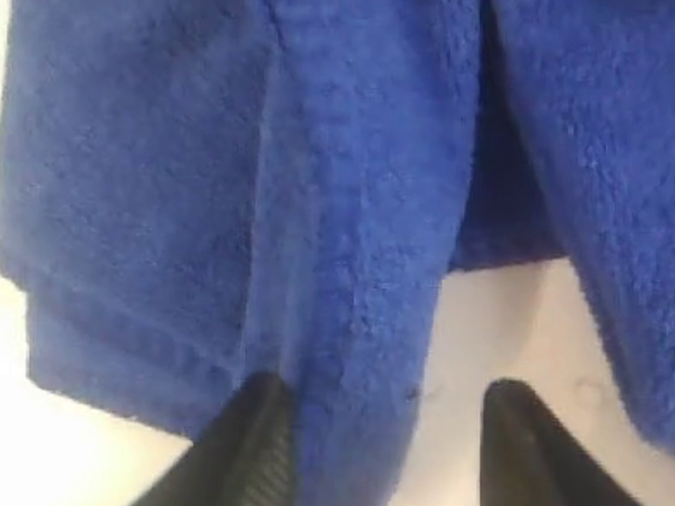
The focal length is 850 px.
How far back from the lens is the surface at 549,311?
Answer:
0.147 meters
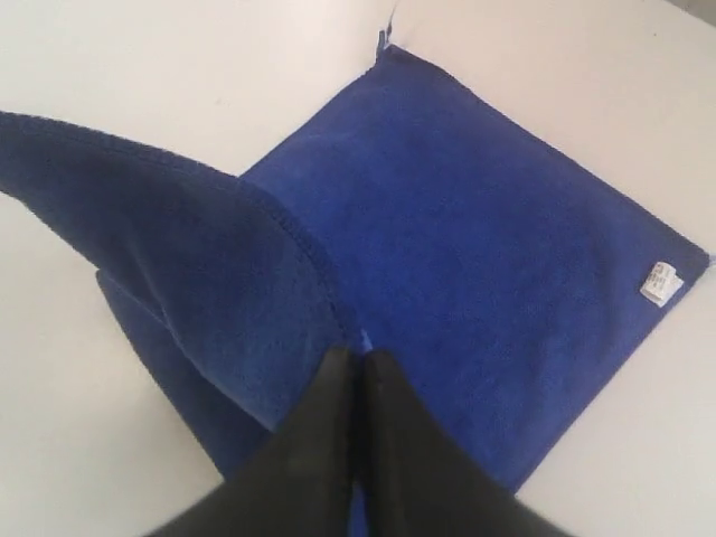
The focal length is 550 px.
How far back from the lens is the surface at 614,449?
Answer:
0.334 meters
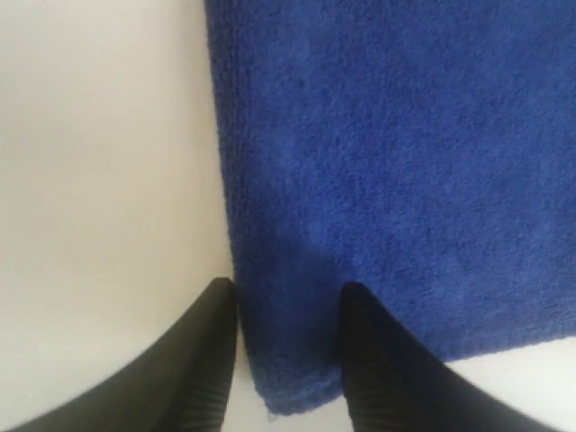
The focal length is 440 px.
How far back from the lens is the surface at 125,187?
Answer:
0.115 meters
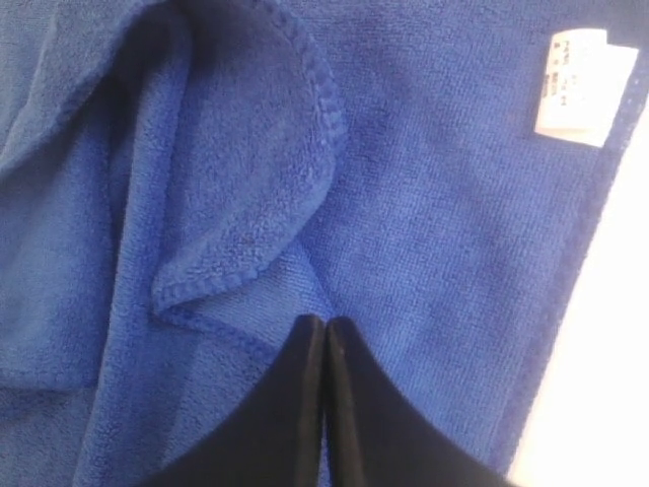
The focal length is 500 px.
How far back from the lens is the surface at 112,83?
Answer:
0.159 meters
